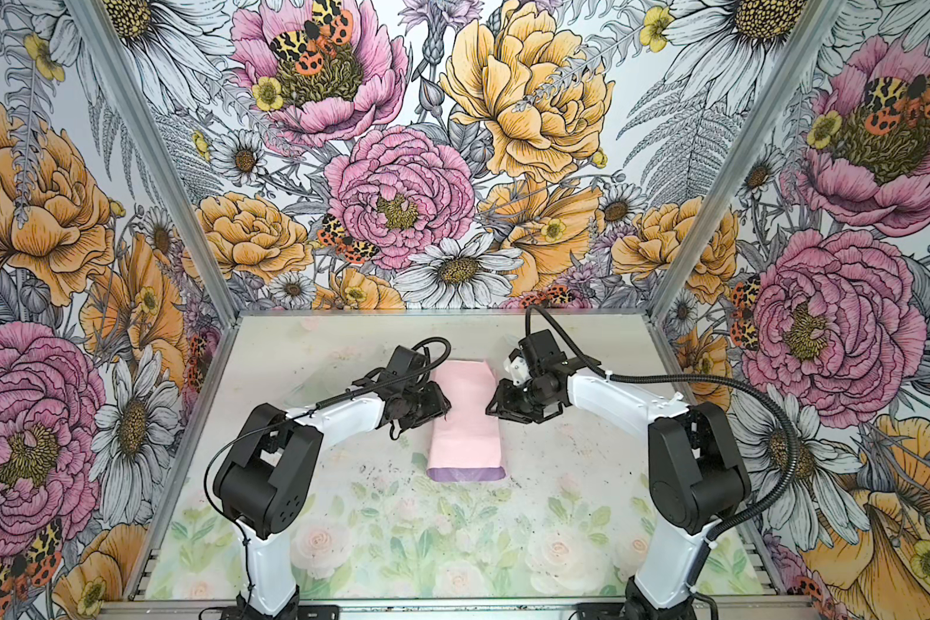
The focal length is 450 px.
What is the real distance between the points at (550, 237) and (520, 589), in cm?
78.9
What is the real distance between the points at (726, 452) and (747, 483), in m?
0.043
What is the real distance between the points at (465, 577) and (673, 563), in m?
0.361
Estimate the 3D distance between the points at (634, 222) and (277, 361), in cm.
94.8
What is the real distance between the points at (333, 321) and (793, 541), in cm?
112.9
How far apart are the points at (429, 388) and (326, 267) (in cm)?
50.0
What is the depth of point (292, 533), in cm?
85.7
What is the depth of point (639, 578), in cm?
66.1
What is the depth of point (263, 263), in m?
1.162
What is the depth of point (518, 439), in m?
0.992
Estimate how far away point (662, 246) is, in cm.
113.3
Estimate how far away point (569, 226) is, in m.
1.082
